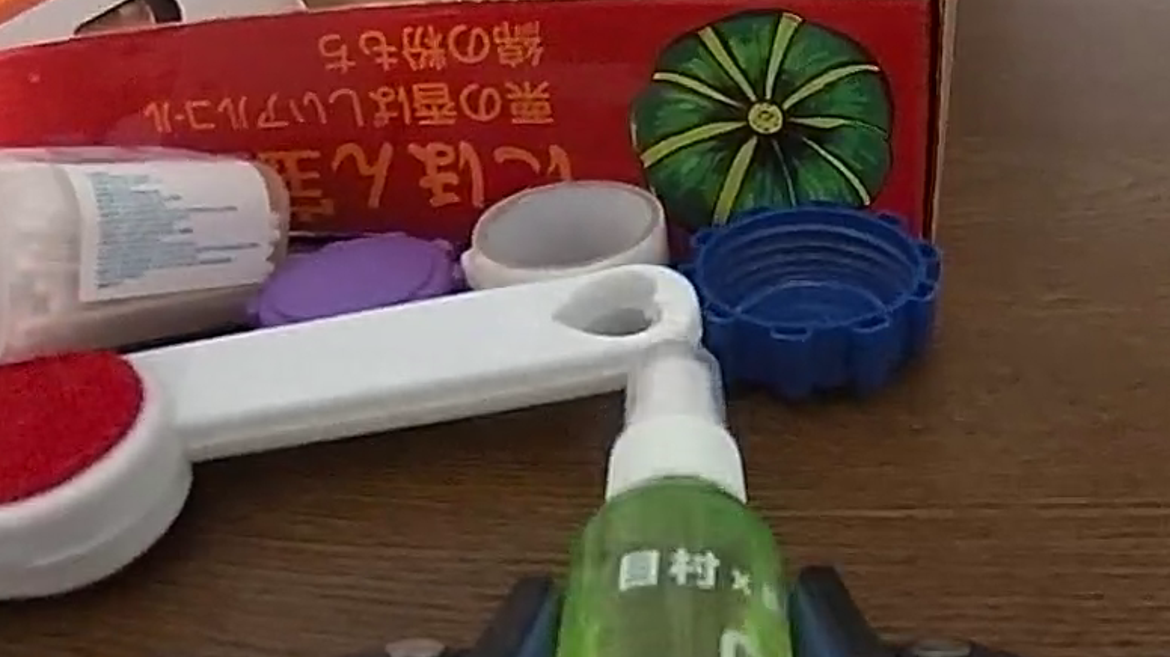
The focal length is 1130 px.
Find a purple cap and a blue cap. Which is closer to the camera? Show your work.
Purple cap: pixel (361, 275), depth ≈ 24.9 cm
Blue cap: pixel (822, 294), depth ≈ 22.4 cm
Comparison: 22.4 < 24.9
Closer: blue cap
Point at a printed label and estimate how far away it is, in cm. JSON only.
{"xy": [160, 226], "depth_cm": 21.5}
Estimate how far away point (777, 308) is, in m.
0.22
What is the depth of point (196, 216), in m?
0.23
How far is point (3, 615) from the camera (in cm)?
18.5
